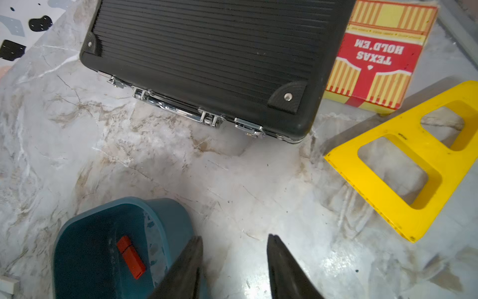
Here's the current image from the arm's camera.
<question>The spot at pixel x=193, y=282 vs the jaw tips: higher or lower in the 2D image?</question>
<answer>Lower</answer>
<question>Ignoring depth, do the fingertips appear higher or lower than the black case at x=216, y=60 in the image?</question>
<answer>Lower</answer>
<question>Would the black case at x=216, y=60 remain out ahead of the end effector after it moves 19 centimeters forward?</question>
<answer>No</answer>
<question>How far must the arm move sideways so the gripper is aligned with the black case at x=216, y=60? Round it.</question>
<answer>2 centimeters to the left</answer>
